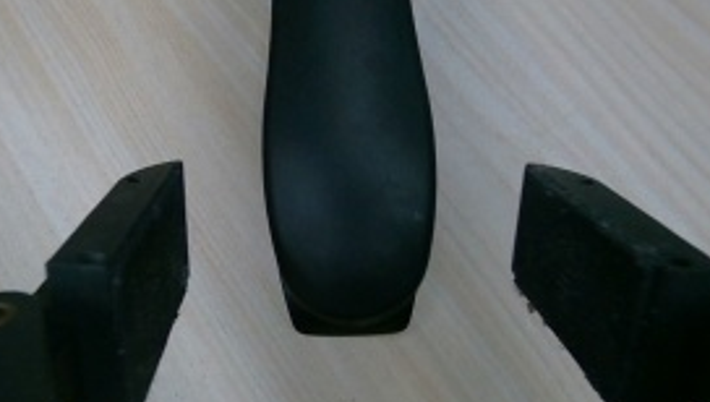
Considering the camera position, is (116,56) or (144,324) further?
(116,56)

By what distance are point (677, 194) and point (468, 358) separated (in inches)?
3.63

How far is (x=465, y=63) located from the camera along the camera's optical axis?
0.212m

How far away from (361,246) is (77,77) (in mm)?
150

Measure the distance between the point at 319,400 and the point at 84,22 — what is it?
0.550 feet

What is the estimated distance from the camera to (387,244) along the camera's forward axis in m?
0.122

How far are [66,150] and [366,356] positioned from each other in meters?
0.133

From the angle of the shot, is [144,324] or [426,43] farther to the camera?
[426,43]

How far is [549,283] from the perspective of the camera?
9.6 cm

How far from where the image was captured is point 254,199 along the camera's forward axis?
0.203 m

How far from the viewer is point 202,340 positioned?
196mm

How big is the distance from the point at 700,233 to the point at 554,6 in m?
0.095

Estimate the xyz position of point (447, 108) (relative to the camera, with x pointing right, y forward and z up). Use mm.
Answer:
(33, 209, 34)

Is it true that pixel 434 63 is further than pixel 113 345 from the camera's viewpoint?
Yes

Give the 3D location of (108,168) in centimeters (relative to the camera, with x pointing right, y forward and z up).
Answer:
(-9.2, 20.3, 1.2)

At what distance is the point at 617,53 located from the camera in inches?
8.41

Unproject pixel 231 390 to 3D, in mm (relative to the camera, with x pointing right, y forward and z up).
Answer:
(-43, 194, -64)

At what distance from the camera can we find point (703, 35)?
21.5 cm

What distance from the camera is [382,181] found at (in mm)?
122

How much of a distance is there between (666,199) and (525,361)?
0.075 meters

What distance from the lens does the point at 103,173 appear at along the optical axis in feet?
0.666
